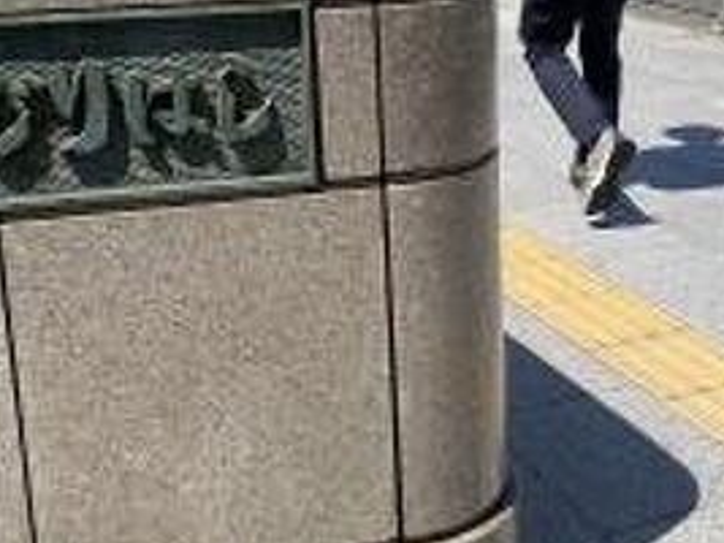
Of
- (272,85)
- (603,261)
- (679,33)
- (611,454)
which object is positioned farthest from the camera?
(679,33)

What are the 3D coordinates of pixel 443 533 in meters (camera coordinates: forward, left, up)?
(2.85, -0.14, -0.44)

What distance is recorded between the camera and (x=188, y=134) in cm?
253

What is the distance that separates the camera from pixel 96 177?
253 centimetres

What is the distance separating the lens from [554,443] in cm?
391

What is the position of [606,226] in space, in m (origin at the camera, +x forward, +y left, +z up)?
(5.67, -0.83, 0.15)

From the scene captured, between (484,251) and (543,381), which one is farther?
(543,381)

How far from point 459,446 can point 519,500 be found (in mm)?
839

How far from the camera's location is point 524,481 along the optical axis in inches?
146

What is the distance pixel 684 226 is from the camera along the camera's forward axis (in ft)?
18.4

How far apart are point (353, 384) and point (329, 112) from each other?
45 centimetres

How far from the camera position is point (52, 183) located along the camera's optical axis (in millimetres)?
2510

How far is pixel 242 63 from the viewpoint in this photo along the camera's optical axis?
8.25ft

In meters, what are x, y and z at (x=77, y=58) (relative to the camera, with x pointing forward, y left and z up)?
(2.46, 0.42, 0.31)

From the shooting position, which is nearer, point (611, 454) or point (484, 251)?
point (484, 251)

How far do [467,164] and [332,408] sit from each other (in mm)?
449

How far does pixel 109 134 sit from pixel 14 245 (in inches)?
8.5

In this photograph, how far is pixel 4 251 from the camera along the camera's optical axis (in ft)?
8.26

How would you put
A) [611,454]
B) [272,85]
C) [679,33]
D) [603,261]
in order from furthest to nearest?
1. [679,33]
2. [603,261]
3. [611,454]
4. [272,85]

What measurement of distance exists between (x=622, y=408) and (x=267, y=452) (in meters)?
1.59

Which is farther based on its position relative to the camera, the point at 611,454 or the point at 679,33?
the point at 679,33

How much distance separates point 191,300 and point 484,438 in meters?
0.58

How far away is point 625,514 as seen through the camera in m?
3.54
